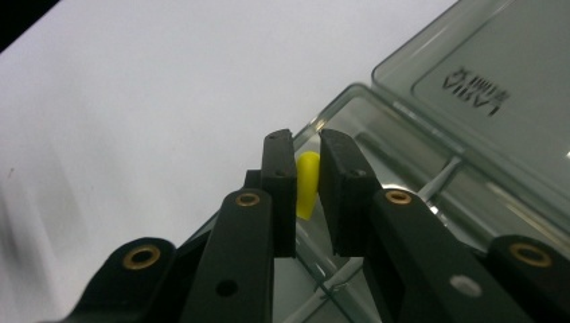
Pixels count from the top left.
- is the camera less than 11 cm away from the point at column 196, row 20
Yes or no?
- no
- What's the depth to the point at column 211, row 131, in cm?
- 18.6 cm
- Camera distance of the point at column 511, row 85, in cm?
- 12.7 cm
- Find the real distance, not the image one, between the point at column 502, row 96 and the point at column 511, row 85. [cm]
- 0.8 cm
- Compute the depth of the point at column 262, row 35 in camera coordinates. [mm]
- 201 mm
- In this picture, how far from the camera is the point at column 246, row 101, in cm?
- 18.6 cm
